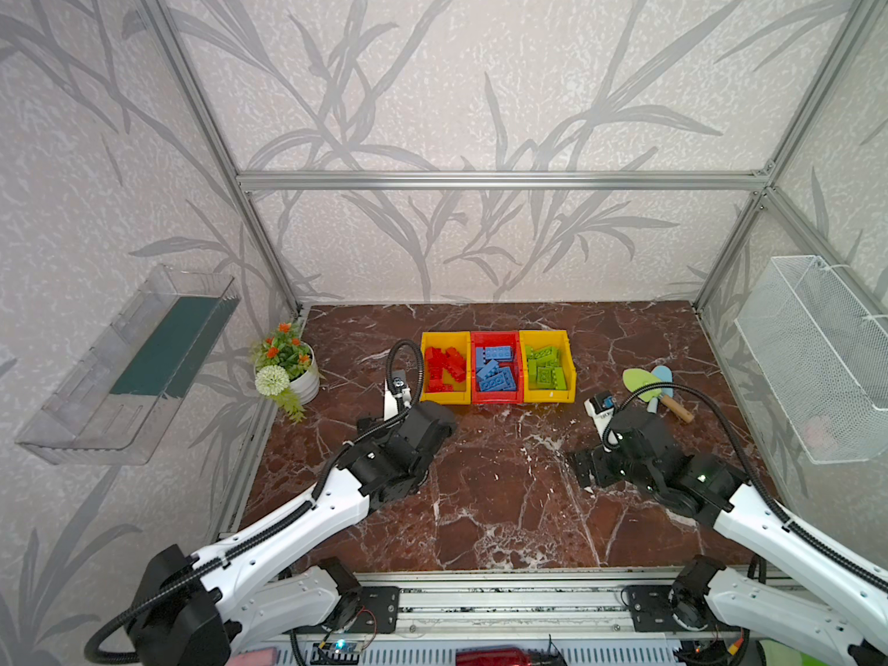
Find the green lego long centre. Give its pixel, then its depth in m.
(540, 375), 1.044 m
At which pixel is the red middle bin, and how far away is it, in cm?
(481, 339), 111.2 cm
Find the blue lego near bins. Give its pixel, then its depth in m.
(491, 352), 1.078 m
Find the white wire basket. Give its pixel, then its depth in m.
(841, 405), 0.772 m
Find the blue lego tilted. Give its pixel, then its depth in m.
(493, 377), 1.036 m
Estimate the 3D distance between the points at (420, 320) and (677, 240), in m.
0.72
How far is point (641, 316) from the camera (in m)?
1.21
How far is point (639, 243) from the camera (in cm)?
112.5
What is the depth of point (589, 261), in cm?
116.6
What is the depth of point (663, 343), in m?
1.15
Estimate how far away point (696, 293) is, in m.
1.24
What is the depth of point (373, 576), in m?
0.81
